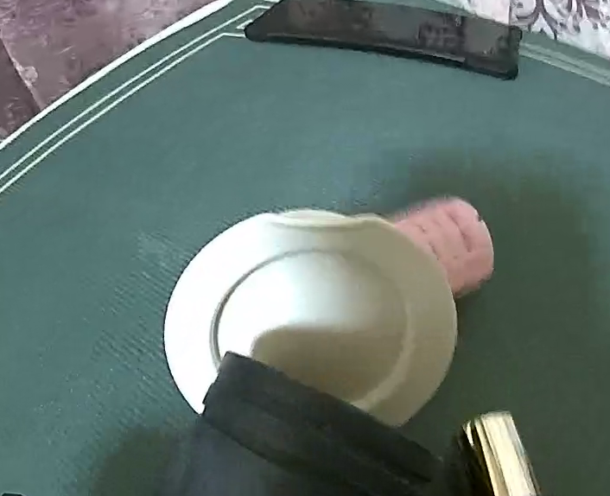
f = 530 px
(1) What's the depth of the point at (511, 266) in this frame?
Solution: 172 mm
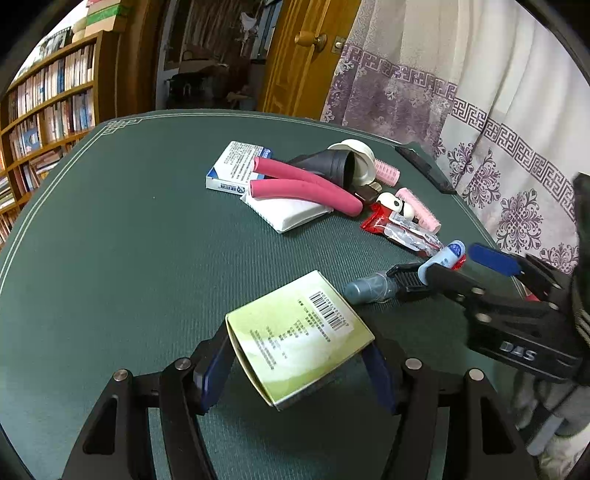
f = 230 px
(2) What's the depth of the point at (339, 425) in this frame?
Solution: 97 mm
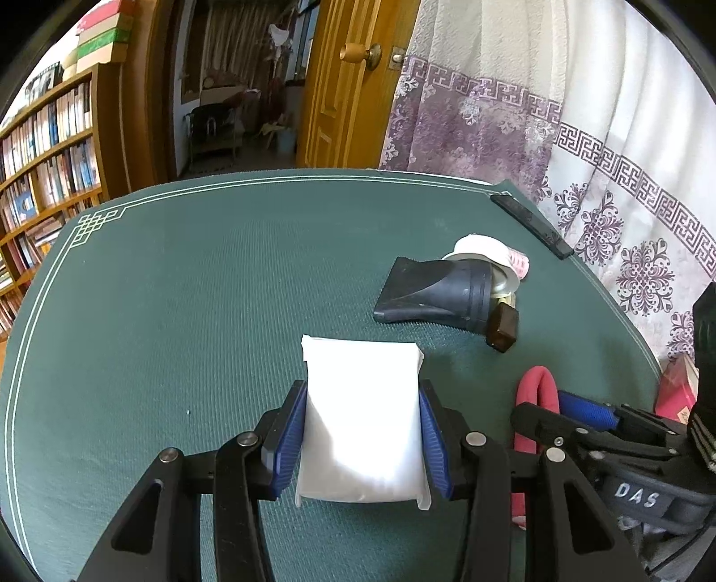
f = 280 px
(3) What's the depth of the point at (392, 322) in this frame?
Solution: 190 mm
